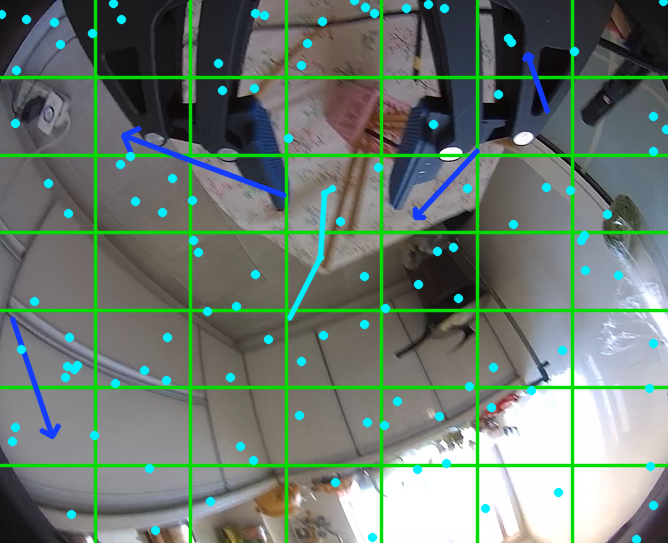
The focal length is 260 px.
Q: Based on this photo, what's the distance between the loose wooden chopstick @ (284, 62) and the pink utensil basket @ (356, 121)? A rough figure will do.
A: 0.12m
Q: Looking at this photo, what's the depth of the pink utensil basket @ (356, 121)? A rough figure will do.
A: 0.25m
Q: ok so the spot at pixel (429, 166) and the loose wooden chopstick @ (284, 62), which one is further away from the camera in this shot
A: The loose wooden chopstick @ (284, 62)
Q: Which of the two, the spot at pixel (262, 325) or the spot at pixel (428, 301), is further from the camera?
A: The spot at pixel (262, 325)
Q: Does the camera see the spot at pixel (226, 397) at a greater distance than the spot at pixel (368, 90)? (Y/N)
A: Y
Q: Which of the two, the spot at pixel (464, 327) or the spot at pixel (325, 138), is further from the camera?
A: The spot at pixel (464, 327)
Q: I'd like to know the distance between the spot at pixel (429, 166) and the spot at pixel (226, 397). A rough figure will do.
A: 1.08m
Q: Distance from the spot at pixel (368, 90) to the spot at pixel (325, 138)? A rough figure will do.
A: 0.13m
